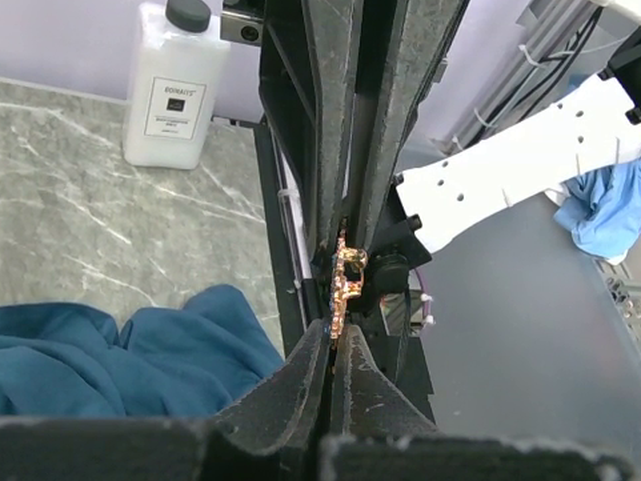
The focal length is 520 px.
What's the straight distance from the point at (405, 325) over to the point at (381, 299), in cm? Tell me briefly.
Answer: About 3.8 cm, straight-line.
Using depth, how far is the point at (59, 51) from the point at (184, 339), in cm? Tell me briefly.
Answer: ~36.2 cm
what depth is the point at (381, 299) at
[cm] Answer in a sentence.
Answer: Its depth is about 54.0 cm.
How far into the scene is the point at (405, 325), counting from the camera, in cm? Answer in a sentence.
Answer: It's about 53.8 cm away.
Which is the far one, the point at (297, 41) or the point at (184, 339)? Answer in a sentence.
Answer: I think the point at (184, 339).
